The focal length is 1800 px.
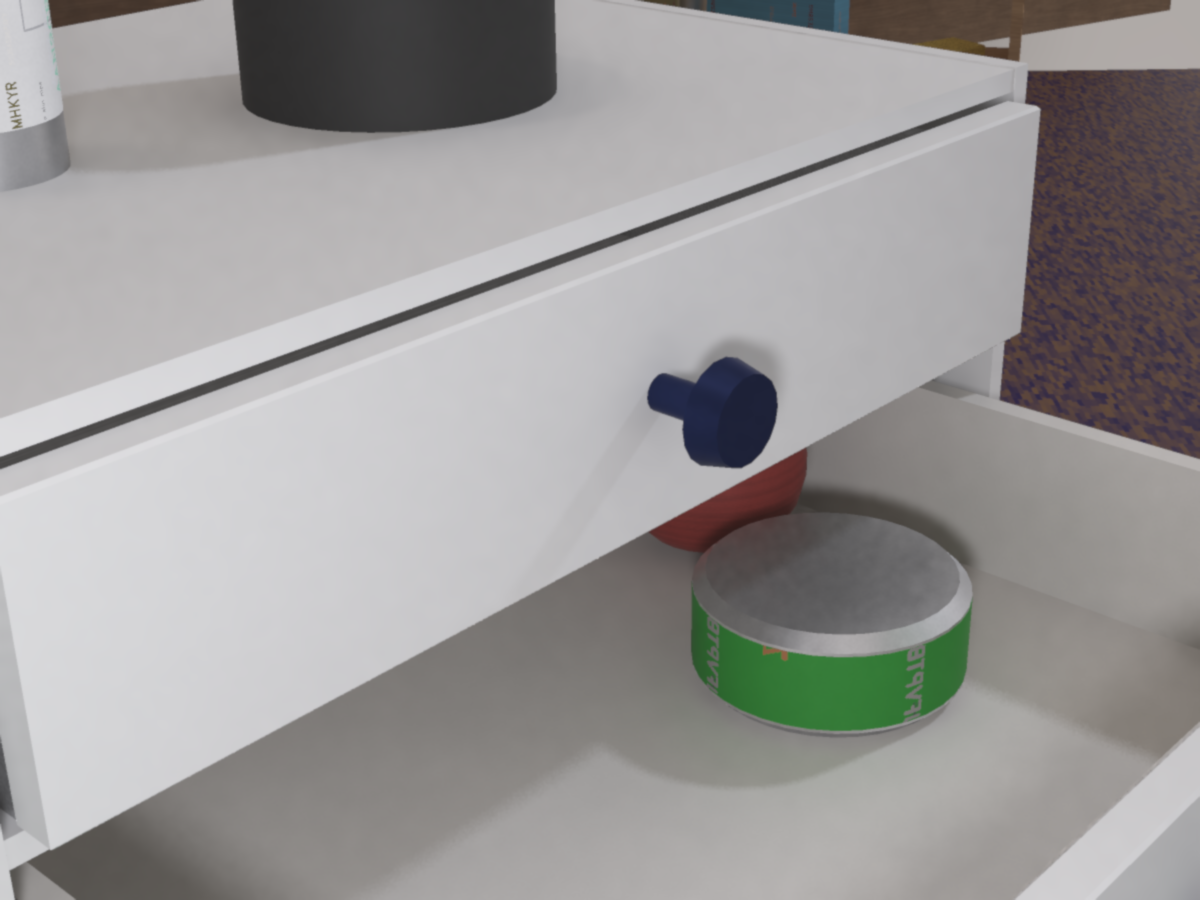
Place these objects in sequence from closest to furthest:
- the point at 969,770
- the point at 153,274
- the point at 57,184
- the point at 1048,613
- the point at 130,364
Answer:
the point at 130,364
the point at 153,274
the point at 57,184
the point at 969,770
the point at 1048,613

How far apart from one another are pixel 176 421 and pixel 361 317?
54 mm

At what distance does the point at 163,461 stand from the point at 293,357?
0.773 feet

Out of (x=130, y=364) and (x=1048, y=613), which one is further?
(x=1048, y=613)

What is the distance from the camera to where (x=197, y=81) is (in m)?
0.564

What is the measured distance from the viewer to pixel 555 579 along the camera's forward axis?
17.39 inches

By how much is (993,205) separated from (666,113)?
0.109 metres

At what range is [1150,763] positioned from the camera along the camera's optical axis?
514 mm

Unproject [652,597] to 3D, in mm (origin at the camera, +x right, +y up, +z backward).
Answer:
(18, -50, -605)

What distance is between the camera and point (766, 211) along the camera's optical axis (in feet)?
1.527

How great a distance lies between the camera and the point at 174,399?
1.789ft

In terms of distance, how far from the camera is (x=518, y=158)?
0.478 metres

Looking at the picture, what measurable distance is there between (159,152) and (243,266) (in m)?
0.104

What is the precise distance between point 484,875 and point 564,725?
0.073 metres

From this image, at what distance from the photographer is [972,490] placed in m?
0.610

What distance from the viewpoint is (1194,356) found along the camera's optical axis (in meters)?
3.227

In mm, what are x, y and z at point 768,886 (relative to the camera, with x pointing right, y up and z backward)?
(44, -113, -467)

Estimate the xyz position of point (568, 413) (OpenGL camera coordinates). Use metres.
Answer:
(-0.007, 0.009, -0.428)

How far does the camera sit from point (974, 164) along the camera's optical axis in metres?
0.537

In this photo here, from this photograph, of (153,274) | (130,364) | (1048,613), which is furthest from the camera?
(1048,613)

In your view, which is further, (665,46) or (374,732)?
(665,46)

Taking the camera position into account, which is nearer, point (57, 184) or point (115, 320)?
point (115, 320)

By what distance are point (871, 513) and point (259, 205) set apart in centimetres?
28.3
